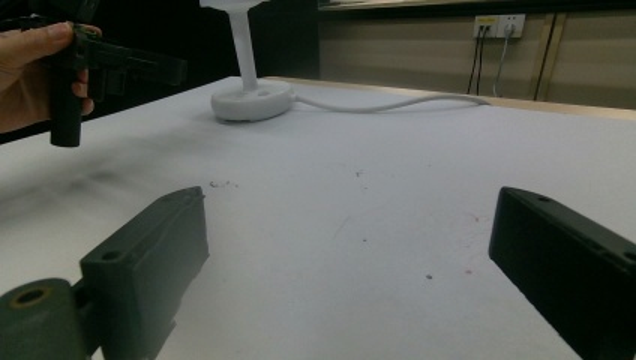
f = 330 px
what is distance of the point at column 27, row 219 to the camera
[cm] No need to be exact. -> The point at column 27, row 219 sits about 27 cm away.
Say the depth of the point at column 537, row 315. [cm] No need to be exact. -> I'd estimate 15 cm.
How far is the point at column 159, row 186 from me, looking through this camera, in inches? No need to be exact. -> It's about 12 in away.
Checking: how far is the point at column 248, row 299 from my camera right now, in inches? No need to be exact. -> It's 7 in away.
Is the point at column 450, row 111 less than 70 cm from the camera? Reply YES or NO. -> YES
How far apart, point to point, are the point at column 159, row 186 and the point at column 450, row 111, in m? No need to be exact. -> 0.33 m
